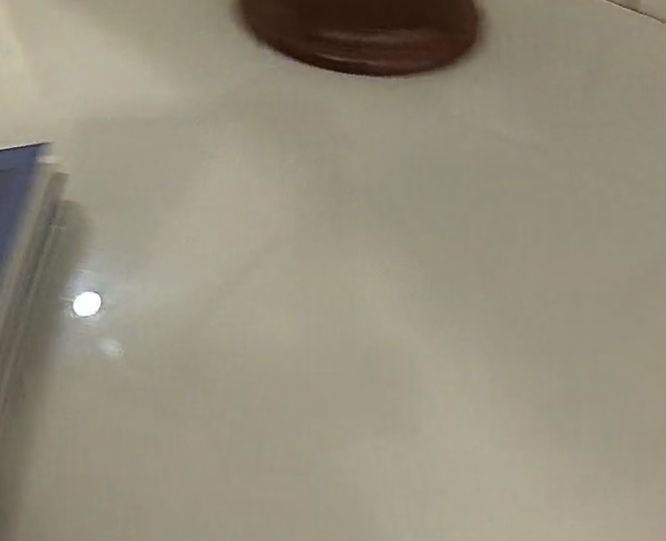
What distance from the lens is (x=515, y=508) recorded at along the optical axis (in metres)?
0.174

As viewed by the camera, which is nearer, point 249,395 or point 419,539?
point 419,539

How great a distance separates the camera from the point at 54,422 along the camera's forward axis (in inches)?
7.00

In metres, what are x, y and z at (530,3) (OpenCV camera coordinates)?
(0.125, -0.166, 0.337)

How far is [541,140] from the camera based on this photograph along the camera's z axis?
0.870 ft

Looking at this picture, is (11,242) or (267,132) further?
(267,132)

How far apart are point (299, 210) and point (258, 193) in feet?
0.058

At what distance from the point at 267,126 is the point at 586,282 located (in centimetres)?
14.3

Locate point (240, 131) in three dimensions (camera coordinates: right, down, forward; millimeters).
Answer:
(-37, -60, 254)

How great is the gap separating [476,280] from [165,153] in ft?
0.436

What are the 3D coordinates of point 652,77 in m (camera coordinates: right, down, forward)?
(0.188, -0.119, 0.311)

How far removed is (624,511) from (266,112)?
20.8cm

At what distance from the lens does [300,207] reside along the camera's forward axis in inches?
9.11

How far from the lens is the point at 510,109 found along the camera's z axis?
275mm

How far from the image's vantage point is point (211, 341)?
198mm

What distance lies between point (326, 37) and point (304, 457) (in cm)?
20.0

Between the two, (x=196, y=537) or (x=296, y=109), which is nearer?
(x=196, y=537)

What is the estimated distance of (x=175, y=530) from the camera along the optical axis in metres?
0.162

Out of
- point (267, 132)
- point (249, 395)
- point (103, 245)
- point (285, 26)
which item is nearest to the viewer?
point (249, 395)

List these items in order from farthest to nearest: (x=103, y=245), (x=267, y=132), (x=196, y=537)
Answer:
1. (x=267, y=132)
2. (x=103, y=245)
3. (x=196, y=537)

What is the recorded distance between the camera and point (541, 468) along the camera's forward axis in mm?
182

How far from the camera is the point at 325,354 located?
0.198 meters

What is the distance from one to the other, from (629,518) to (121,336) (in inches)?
7.17
